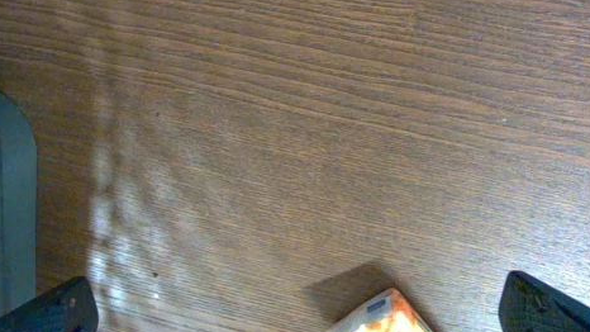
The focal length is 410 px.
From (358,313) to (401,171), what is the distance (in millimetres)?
87

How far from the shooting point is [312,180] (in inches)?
9.11

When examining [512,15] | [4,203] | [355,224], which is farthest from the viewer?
[4,203]

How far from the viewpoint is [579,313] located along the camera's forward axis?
0.240ft

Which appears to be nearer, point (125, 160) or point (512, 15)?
point (512, 15)

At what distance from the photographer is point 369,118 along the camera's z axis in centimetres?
21.5

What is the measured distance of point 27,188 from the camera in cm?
27.0

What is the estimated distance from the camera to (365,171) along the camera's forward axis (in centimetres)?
22.3

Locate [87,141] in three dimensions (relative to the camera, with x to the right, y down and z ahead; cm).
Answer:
(-13.0, -1.6, 25.9)

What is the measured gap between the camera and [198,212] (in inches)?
10.02

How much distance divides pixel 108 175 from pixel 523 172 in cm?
24.1

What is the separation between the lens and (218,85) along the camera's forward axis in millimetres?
229

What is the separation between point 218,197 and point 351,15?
0.13m

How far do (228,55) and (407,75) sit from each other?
96 mm

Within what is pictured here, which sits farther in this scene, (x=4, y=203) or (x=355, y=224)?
(x=4, y=203)

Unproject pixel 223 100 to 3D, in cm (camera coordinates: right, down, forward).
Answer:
(-4.0, -3.7, 23.1)

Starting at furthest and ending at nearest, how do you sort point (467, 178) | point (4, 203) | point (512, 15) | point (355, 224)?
point (4, 203) > point (355, 224) > point (467, 178) > point (512, 15)

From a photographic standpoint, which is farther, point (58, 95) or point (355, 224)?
point (58, 95)

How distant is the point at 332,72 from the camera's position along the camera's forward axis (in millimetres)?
213

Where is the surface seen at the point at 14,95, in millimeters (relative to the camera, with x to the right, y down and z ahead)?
(-180, -45, 263)

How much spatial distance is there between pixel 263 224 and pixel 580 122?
0.567 ft

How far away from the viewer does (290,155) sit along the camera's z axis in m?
0.23

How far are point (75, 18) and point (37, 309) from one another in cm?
21.3
